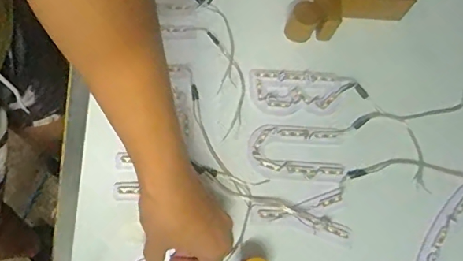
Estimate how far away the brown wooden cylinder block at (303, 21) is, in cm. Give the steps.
Edge pixels: (313, 1), (292, 41)
True size ≈ 5.6 cm
Size in the image = sqrt((313 - 292)^2 + (41 - 1)^2) = 45 px
Focal length ≈ 470 px
Depth = focal length * true size / size in the image = 470 * 5.6 / 45 = 58.5 cm
